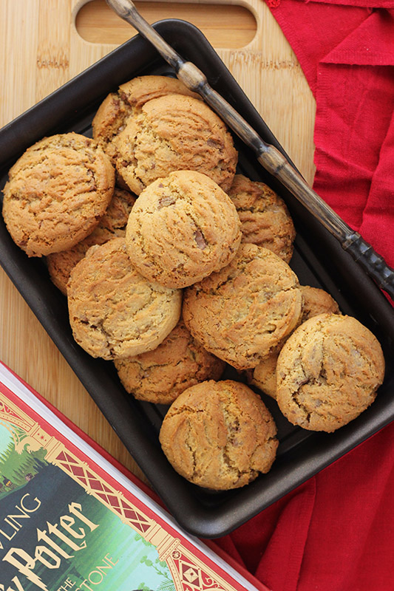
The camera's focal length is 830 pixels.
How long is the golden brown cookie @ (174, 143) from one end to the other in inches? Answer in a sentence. I'd say 2.8 inches.
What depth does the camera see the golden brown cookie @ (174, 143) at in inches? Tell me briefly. 19.8 inches.
